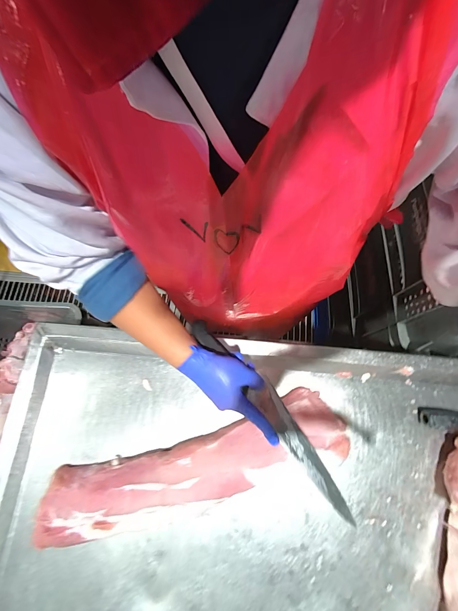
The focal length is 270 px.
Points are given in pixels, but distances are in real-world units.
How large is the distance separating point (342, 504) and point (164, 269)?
0.40 m

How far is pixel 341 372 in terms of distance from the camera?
20.55 inches

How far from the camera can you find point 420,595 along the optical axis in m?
0.45

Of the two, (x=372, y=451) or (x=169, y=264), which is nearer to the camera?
(x=169, y=264)

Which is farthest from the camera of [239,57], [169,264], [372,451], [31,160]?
[372,451]

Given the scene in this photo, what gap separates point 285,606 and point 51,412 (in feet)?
1.74

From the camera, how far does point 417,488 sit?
0.48 metres

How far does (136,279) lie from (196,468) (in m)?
0.33

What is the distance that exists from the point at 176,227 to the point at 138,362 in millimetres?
369

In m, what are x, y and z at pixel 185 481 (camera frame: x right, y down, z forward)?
(-0.073, 0.289, 0.450)

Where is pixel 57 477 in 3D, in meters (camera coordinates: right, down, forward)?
(-0.299, 0.300, 0.474)

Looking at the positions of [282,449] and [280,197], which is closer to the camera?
[280,197]

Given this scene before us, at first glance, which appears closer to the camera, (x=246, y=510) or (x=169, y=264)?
(x=169, y=264)

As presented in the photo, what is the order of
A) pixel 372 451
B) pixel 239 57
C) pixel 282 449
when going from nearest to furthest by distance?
pixel 239 57, pixel 282 449, pixel 372 451

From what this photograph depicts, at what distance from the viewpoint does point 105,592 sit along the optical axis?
0.46 m

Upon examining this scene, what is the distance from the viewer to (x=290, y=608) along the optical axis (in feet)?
1.48

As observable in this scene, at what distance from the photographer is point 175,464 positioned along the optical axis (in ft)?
1.53

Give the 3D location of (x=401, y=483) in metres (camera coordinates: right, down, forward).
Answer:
(0.304, 0.314, 0.485)

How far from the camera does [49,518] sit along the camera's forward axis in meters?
0.45

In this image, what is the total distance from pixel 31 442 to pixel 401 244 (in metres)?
0.86

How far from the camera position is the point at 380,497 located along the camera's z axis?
1.573 feet

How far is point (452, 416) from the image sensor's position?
477 mm

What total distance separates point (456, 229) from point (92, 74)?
0.906 feet
